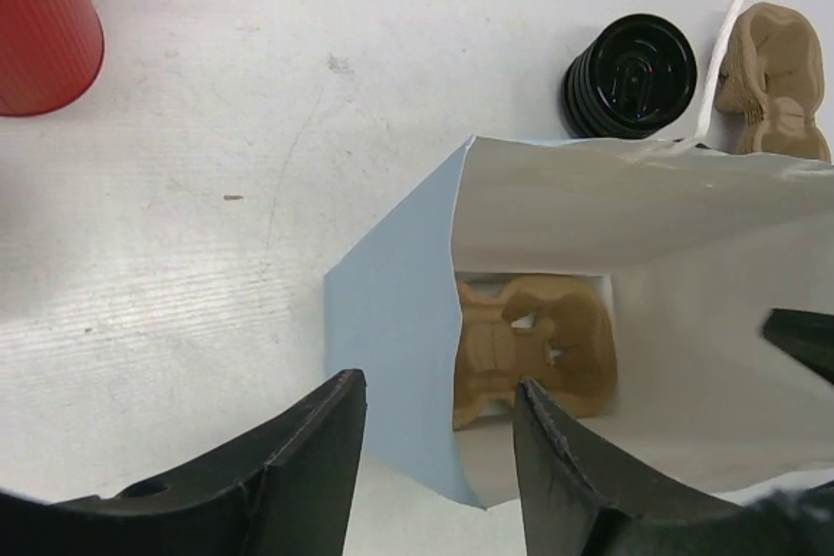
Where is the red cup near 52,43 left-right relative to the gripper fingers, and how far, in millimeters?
Left: 215 mm.
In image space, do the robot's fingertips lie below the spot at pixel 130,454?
No.
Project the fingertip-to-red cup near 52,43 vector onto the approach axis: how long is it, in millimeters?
220 mm.
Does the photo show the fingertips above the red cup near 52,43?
No.
